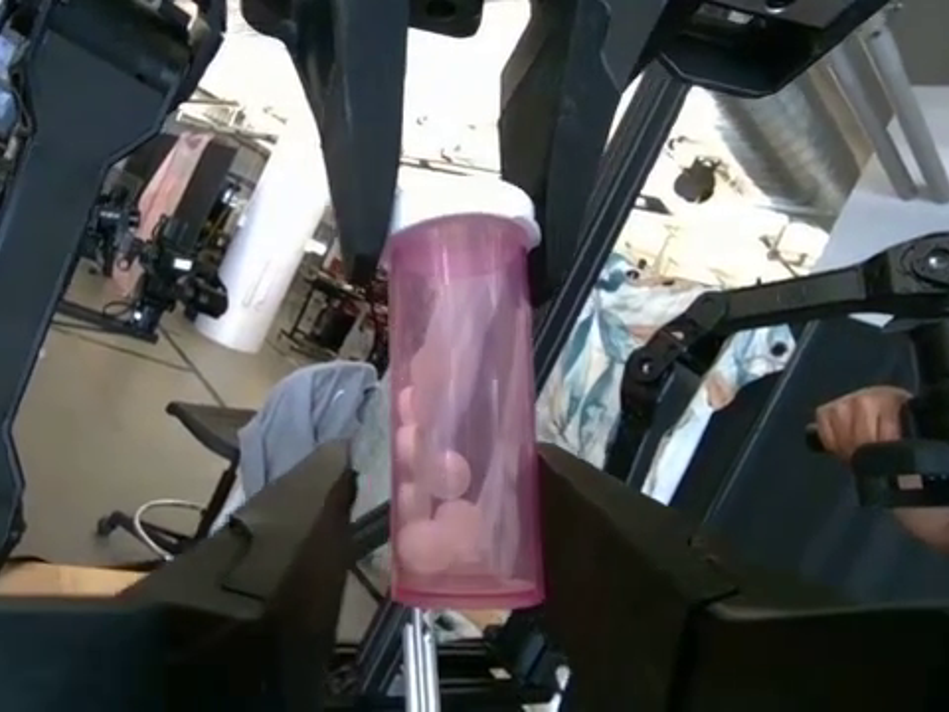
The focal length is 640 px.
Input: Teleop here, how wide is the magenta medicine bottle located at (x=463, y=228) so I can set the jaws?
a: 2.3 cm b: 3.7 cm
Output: a: 2.3 cm
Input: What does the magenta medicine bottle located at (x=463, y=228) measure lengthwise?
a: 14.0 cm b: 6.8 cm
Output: b: 6.8 cm
